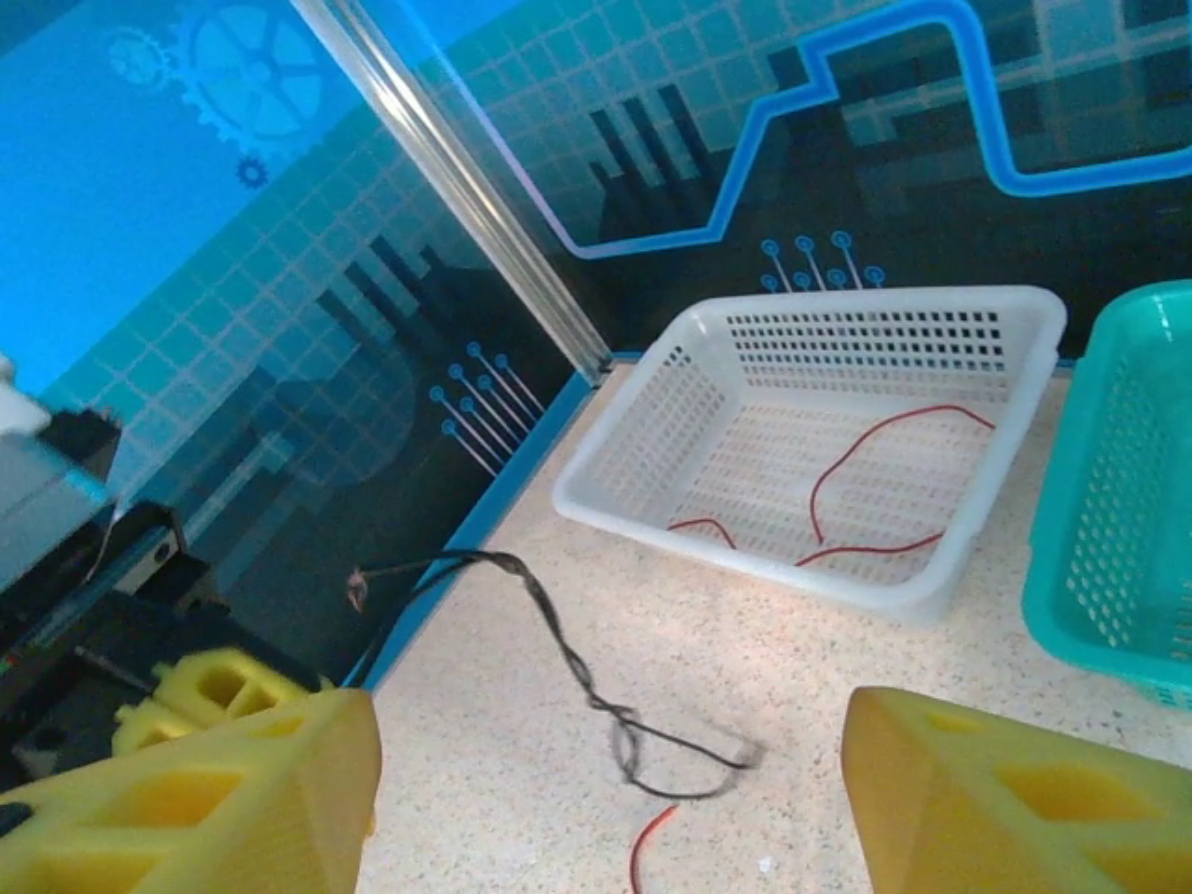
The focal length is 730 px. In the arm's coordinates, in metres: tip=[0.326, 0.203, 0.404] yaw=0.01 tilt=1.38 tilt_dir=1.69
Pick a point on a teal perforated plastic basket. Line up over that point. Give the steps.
Teal perforated plastic basket: at (1107, 604)
Spot straight below the gripper: below the picture
Offset right in the picture ≈ 0.120 m
Offset up in the picture ≈ 0.203 m
Picture right, in the arm's axes = (cos(yaw), sin(yaw)) = (cos(0.01), sin(0.01)) = (1.000, 0.010)
Picture up, in the arm's axes = (-sin(yaw), cos(yaw)) = (-0.010, 1.000)
Move = offset right × picture right + offset up × picture up = 0.120 × (1.000, 0.010) + 0.203 × (-0.010, 1.000) = (0.118, 0.204) m
Goal = tip + move = (0.326, 0.203) + (0.118, 0.204) = (0.444, 0.407) m
Length of the move = √(0.118² + 0.204²) = 0.236 m
Already lined up (within 0.02 m)? 0.236 ≥ 0.02, so no
